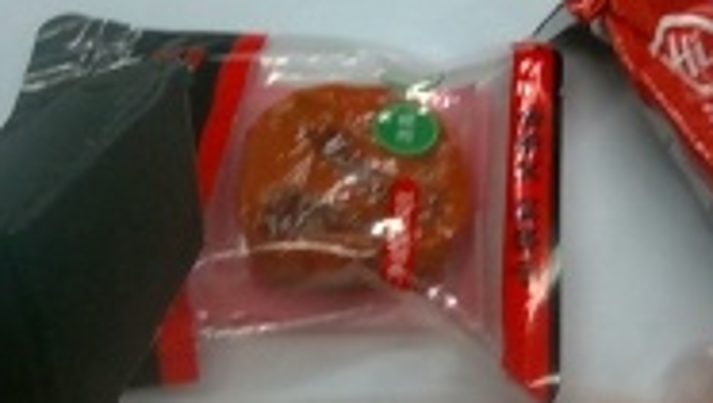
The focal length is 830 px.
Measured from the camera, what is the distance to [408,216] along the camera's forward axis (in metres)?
0.204

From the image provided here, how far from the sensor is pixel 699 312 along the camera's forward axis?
0.210 meters

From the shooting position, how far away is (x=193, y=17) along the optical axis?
266 mm

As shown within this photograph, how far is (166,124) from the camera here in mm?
91

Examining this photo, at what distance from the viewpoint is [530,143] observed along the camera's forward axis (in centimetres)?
22.0

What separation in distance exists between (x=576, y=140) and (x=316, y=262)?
8.8 cm

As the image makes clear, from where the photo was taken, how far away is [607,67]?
9.85 inches

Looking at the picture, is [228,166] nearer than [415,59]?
Yes

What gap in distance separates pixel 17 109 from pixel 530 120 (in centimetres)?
14.6

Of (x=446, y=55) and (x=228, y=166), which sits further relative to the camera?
(x=446, y=55)

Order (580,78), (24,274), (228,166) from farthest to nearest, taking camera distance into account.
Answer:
(580,78) > (228,166) > (24,274)

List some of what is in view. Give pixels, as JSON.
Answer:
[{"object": "small clear snack packet", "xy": [354, 193]}]

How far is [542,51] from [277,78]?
0.078 m

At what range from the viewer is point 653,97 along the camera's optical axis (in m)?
0.216

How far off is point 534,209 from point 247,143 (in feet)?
0.253

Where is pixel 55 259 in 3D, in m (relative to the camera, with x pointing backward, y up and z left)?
(-0.074, -0.005, 0.025)

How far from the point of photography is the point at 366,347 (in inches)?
8.22

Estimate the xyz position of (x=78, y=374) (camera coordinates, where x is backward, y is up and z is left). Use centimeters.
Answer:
(-7.8, -1.5, 2.4)
